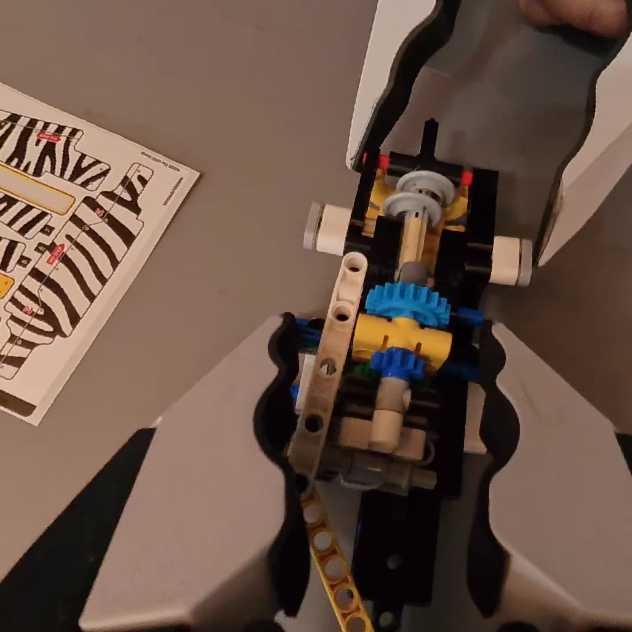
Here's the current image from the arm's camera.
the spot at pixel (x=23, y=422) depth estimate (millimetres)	176
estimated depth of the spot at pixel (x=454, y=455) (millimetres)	127
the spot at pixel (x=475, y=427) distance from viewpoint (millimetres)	150
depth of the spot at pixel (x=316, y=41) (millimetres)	227
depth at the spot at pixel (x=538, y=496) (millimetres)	71
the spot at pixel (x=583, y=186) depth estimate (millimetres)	132
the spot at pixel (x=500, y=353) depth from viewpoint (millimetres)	112
